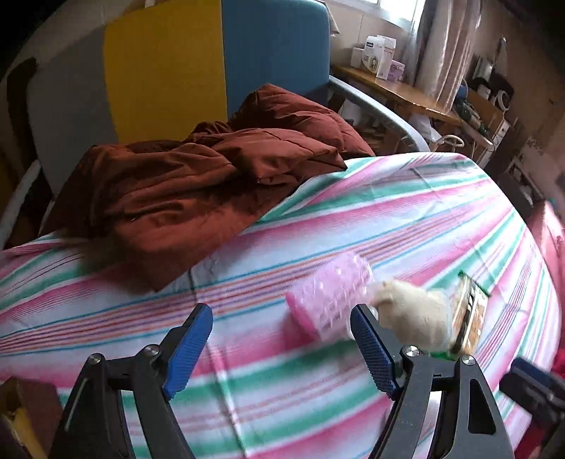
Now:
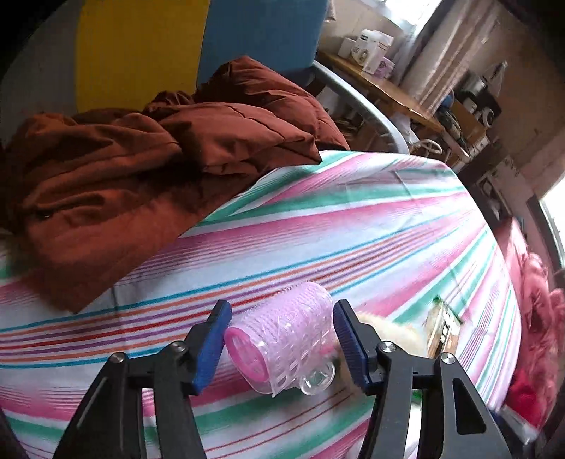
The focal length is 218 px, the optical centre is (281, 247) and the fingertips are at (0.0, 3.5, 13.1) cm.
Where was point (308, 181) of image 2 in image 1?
[338, 184]
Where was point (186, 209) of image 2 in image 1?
[247, 211]
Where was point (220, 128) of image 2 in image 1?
[263, 150]
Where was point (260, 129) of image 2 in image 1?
[294, 147]
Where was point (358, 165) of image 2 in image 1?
[380, 167]
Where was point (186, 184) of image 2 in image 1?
[243, 193]
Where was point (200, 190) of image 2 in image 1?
[255, 197]
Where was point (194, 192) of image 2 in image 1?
[251, 199]
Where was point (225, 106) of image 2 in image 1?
[262, 132]
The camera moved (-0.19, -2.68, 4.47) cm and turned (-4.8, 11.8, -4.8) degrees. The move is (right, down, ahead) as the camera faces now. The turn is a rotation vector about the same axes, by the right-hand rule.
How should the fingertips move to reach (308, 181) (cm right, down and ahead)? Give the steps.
Match in image 1: (338, 184)
Lens distortion: too large to triangulate
Depth by eye ~ 20.0 cm
Right of the camera ~ 2.5 cm
Down from the camera ~ -6.3 cm
From the fingertips = (right, down, depth) - fingertips = (2.5, -6.3, 20.0) - (0.0, 3.5, 13.1) = (2.5, -9.8, 6.9) cm
Between the fingers? no
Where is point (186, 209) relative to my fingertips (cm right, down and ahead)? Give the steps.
Match in image 1: (247, 211)
Lens distortion: too large to triangulate
Depth by eye ~ 13.7 cm
Right of the camera ~ -6.4 cm
Down from the camera ~ -2.6 cm
From the fingertips = (right, down, depth) - fingertips = (-6.4, -2.6, 13.7) - (0.0, 3.5, 13.1) = (-6.4, -6.1, 0.6) cm
Between the fingers? no
